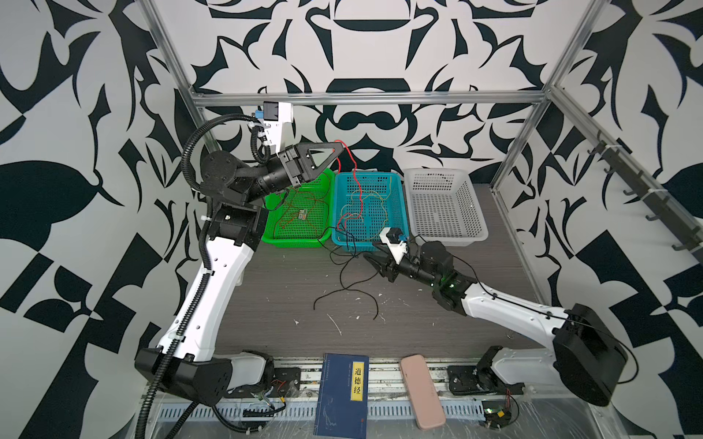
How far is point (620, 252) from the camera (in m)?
0.700
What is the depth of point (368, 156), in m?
1.169
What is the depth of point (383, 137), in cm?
110.6
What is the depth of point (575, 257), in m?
0.840
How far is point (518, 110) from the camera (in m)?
1.025
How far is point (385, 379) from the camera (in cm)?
76.7
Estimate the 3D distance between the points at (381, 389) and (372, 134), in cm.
86.0
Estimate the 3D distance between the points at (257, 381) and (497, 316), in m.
0.541
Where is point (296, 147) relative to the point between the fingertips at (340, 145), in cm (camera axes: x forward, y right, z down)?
-2.5, -7.3, 1.0
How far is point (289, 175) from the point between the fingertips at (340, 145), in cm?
10.8
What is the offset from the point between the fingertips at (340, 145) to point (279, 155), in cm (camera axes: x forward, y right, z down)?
-4.9, -9.5, 2.8
